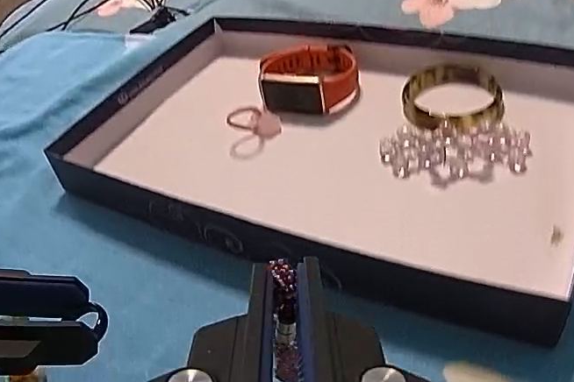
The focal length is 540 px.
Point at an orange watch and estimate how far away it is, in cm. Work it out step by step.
Position in the image: (303, 81)
Endpoints: (259, 80), (358, 80)
Apparent span = 358 - 259 = 99 px
True span ≈ 6.2 cm
Distance from the camera = focal length × true span / apparent span = 540 × 6.2 / 99 = 33.8 cm
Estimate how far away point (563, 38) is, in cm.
47.8
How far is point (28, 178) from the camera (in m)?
0.350
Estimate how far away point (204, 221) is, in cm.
25.2
